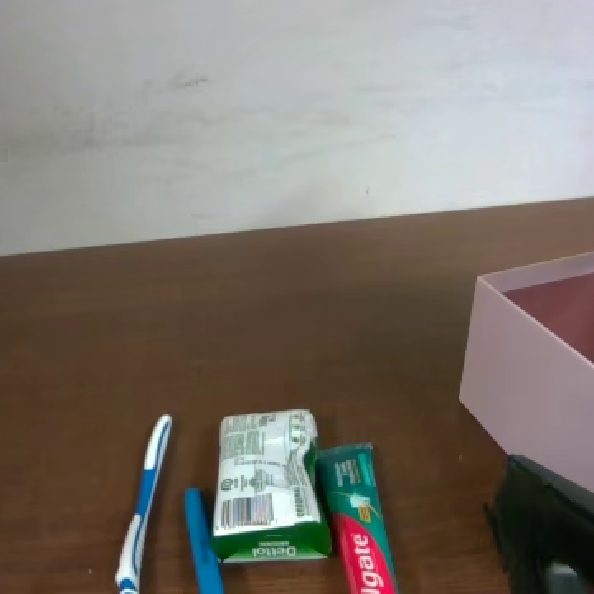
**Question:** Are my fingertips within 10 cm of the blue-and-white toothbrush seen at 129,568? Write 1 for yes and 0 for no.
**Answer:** 0

